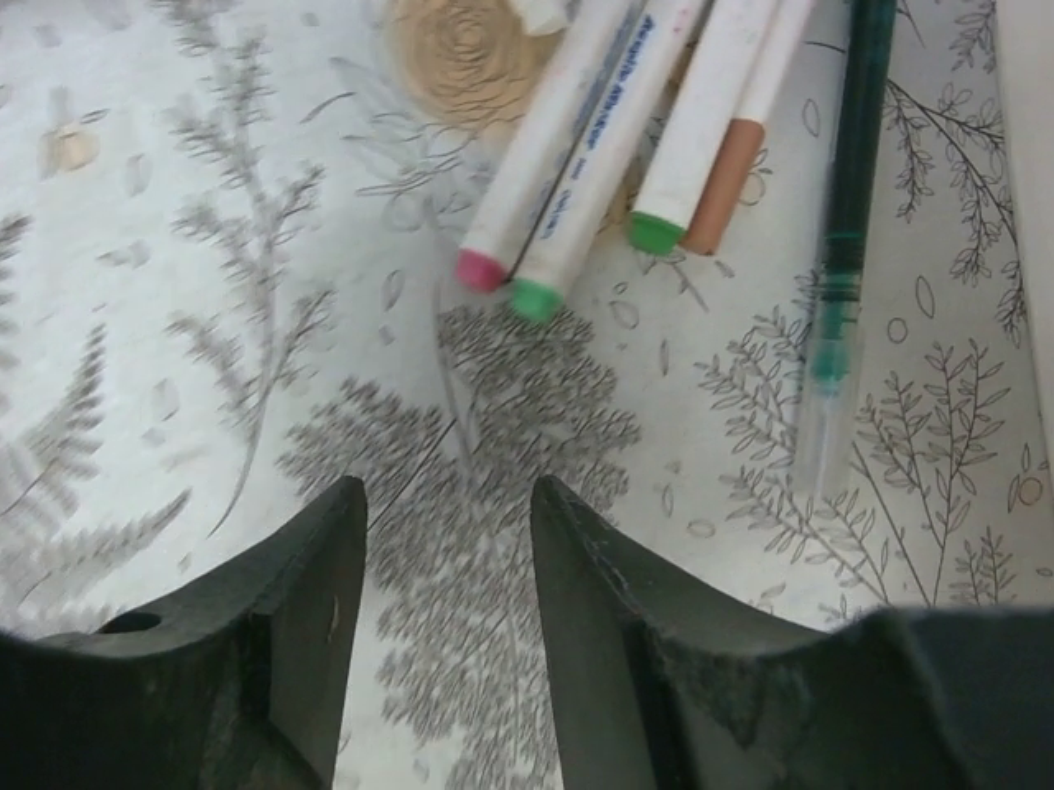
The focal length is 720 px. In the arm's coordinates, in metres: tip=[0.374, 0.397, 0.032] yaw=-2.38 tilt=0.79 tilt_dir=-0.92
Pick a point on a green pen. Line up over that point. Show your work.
Green pen: at (835, 338)
Where the gripper would land: (436, 467)
Gap right in the image: about 0.098 m
Gap up in the image: about 0.031 m
Image right, in the arm's axes = (cos(yaw), sin(yaw)) = (cos(-2.38), sin(-2.38)) = (-0.724, -0.690)
Image up, in the arm's axes = (-sin(yaw), cos(yaw)) = (0.690, -0.724)
Move = gap right * image right + gap up * image up = 0.098 * (-0.724, -0.690) + 0.031 * (0.690, -0.724) = (-0.050, -0.090) m
New position = tip + move = (0.374, 0.397) + (-0.050, -0.090) = (0.324, 0.307) m
Length of the move = sqrt((-0.050)^2 + (-0.090)^2) = 0.103 m
Lined up already (within 0.02 m)? 0.103 >= 0.02, so no
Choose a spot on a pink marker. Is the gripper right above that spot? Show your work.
Pink marker: at (577, 73)
Where the gripper would land: (436, 467)
Gap right in the image: about 0.032 m
Gap up in the image: about 0.091 m
Image right, in the arm's axes = (cos(yaw), sin(yaw)) = (cos(-2.38), sin(-2.38)) = (-0.724, -0.690)
Image up, in the arm's axes = (-sin(yaw), cos(yaw)) = (0.690, -0.724)
Move = gap right * image right + gap up * image up = 0.032 * (-0.724, -0.690) + 0.091 * (0.690, -0.724) = (0.040, -0.088) m
New position = tip + move = (0.374, 0.397) + (0.040, -0.088) = (0.414, 0.309) m
Length of the move = sqrt(0.040^2 + (-0.088)^2) = 0.097 m
Lined up (within 0.02 m)? 0.097 >= 0.02, so no
